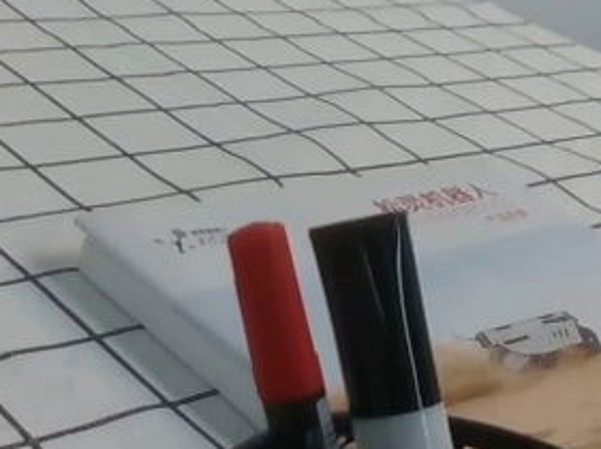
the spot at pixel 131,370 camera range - 39 cm
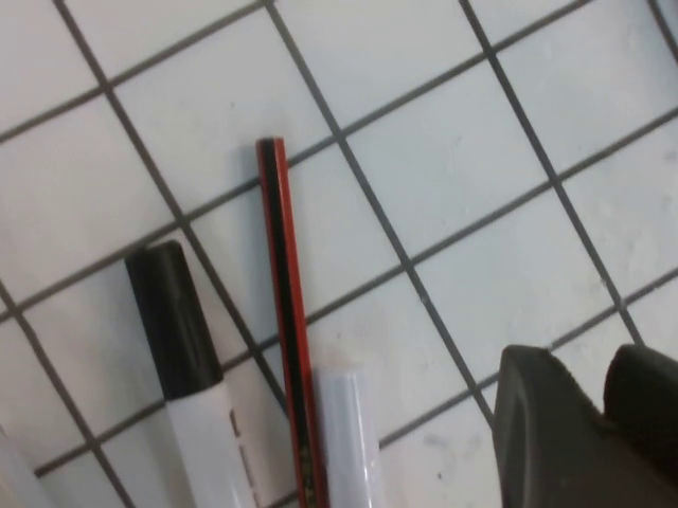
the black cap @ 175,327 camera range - 16 cm
